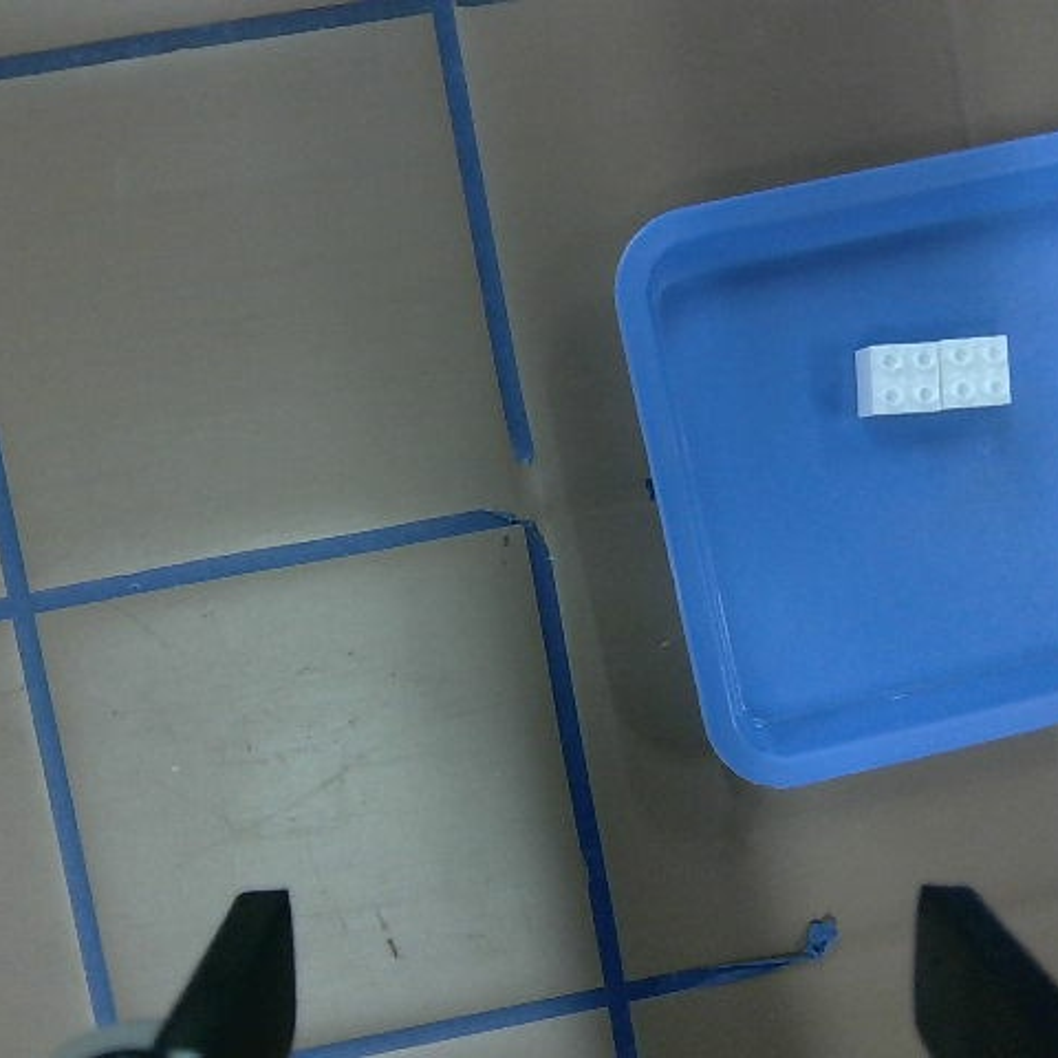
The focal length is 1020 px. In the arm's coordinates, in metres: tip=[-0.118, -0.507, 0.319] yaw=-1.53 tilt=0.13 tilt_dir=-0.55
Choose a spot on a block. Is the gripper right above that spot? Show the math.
Block: pixel (900, 375)
Spot straight below the gripper: (514, 649)
Offset right in the image ≈ 0.180 m
Offset up in the image ≈ 0.124 m
Image right, in the arm's axes = (cos(yaw), sin(yaw)) = (cos(-1.53), sin(-1.53)) = (0.041, -0.999)
Image up, in the arm's axes = (-sin(yaw), cos(yaw)) = (0.999, 0.041)
Move = offset right * image right + offset up * image up = 0.180 * (0.041, -0.999) + 0.124 * (0.999, 0.041) = (0.131, -0.175) m
New position = tip + move = (-0.118, -0.507) + (0.131, -0.175) = (0.013, -0.682) m
Length of the move = sqrt(0.131^2 + (-0.175)^2) = 0.219 m
Lined up (within 0.02 m)? 0.219 >= 0.02, so no
